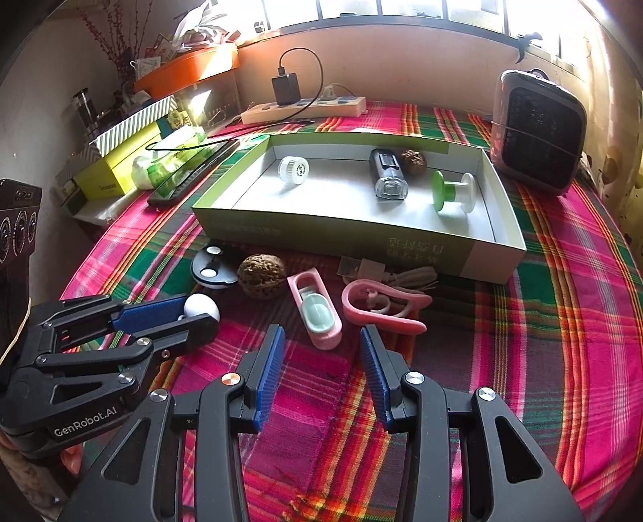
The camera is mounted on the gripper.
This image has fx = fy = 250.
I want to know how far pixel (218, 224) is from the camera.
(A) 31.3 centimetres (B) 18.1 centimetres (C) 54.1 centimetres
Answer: B
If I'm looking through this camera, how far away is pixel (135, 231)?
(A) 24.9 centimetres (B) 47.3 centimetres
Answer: A
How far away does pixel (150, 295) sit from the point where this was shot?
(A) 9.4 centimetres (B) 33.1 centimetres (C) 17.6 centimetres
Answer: C
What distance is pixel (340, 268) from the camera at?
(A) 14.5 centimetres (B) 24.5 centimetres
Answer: A
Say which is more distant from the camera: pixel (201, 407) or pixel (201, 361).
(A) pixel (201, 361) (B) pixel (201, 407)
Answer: A
